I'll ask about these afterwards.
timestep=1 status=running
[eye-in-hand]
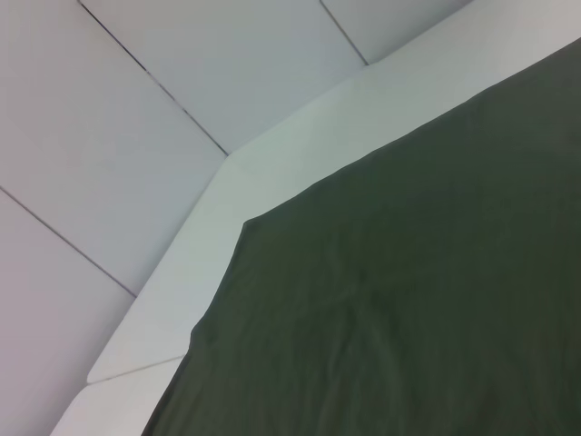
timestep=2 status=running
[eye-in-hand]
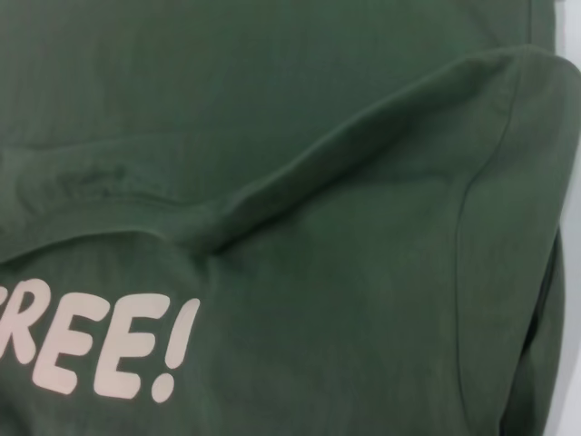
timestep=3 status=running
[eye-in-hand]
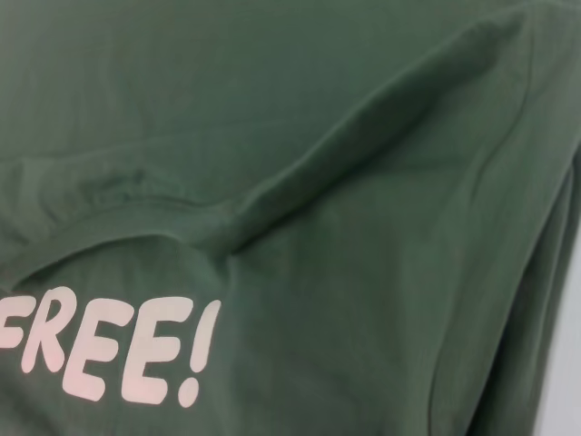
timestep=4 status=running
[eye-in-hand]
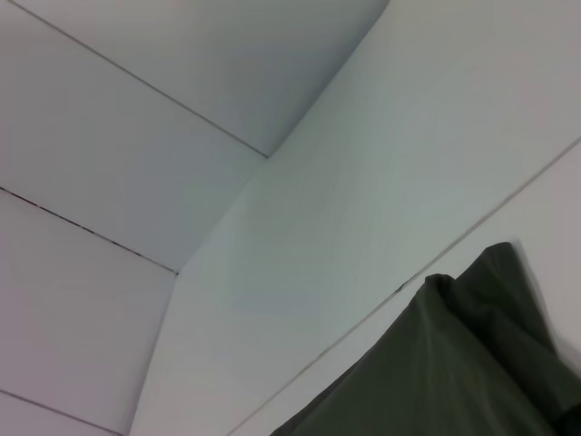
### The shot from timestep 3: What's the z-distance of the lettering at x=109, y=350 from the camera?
301 millimeters

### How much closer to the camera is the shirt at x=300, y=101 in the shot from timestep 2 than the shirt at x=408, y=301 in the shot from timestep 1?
127 millimeters

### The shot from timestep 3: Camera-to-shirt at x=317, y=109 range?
303 millimeters

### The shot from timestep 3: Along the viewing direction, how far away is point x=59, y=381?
309 millimeters

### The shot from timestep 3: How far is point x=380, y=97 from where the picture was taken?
278 millimeters

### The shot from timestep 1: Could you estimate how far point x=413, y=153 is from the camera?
614 millimeters

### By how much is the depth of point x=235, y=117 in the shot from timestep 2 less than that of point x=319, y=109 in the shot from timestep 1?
636 millimeters

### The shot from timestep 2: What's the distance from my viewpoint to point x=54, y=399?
289 millimeters

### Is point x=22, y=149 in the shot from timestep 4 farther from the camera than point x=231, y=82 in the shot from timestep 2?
yes

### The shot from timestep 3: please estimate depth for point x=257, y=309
265 millimeters

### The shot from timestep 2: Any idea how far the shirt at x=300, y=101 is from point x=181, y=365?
158 millimeters

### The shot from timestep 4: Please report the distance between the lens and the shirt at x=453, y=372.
342 millimeters

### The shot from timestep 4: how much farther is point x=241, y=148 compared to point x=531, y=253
669 millimeters

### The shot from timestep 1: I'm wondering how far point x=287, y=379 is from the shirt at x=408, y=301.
128 millimeters

